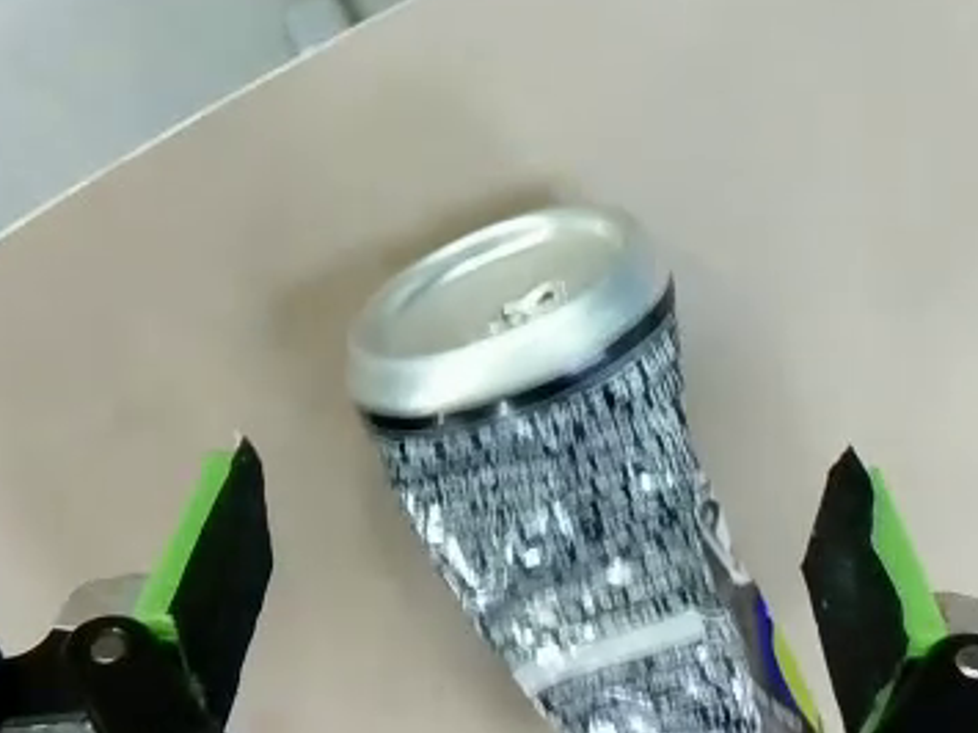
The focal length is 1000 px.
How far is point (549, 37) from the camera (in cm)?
16.6
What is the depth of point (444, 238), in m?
0.17
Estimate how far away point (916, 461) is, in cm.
19.8
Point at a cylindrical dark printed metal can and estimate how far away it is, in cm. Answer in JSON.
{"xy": [516, 356], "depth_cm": 12.9}
